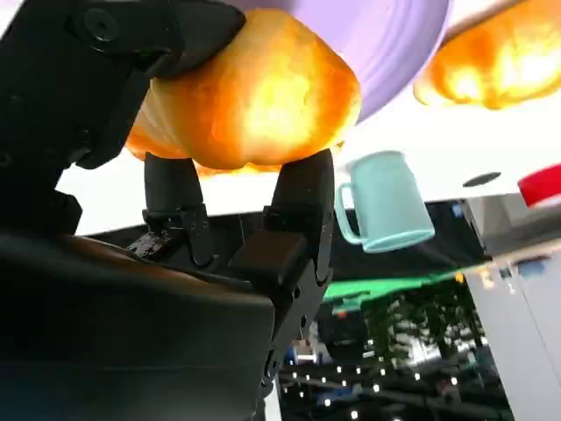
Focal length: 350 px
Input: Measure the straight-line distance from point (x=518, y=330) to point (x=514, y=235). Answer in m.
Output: roughly 0.695 m
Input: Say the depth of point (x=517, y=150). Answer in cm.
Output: roughly 43.5 cm
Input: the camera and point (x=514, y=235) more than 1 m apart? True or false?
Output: true
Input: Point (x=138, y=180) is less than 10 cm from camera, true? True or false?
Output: false
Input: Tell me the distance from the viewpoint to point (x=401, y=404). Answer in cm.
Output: roughly 435.5 cm
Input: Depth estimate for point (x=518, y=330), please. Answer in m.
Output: roughly 2.006 m
